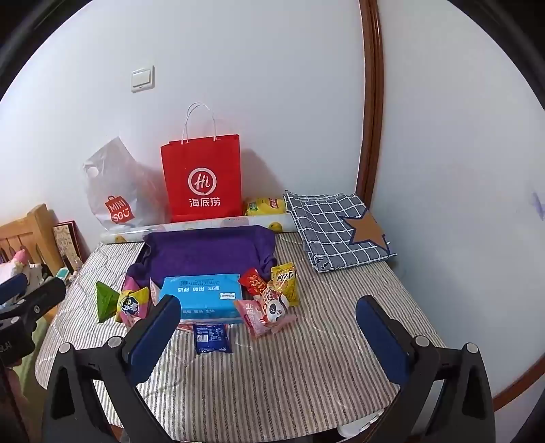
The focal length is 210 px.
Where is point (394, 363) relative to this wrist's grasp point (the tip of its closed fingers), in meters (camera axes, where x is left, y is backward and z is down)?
(-0.049, 0.068, 0.014)

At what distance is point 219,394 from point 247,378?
0.052 meters

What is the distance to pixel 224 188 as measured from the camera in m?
0.583

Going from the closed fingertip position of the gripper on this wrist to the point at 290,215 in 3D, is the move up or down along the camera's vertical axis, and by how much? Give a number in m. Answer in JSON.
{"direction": "up", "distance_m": 0.101}

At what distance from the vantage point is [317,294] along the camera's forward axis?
42.7cm

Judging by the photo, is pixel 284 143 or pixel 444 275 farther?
pixel 284 143

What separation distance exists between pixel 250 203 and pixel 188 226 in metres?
0.215

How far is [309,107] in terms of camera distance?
23.62 inches

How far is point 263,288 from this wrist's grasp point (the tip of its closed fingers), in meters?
0.272

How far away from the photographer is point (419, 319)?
349 millimetres

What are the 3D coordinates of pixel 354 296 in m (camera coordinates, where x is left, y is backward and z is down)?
(-0.188, -0.421, 0.131)

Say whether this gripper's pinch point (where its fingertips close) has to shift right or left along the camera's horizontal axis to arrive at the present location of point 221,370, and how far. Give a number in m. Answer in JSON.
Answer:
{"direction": "left", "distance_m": 0.078}

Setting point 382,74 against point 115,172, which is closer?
point 115,172

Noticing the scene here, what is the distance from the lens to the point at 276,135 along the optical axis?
25.31 inches

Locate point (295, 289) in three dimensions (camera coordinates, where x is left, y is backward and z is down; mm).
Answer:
(-50, -394, 102)

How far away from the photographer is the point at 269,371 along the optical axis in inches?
11.15

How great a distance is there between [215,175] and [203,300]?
0.360 metres

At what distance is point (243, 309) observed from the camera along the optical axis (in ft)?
1.060

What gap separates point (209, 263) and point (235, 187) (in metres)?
0.228

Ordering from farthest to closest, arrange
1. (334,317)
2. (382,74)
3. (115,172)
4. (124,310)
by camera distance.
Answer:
(382,74)
(115,172)
(334,317)
(124,310)

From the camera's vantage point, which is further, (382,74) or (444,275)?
(382,74)

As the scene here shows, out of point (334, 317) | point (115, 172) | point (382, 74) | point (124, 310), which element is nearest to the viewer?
point (124, 310)

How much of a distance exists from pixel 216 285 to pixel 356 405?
1.044ft

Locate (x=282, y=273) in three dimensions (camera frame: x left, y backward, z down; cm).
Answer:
(-2.4, -39.4, 7.0)

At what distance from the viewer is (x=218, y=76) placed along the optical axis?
19.86 inches

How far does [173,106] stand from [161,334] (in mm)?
699

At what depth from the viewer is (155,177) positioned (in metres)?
0.643
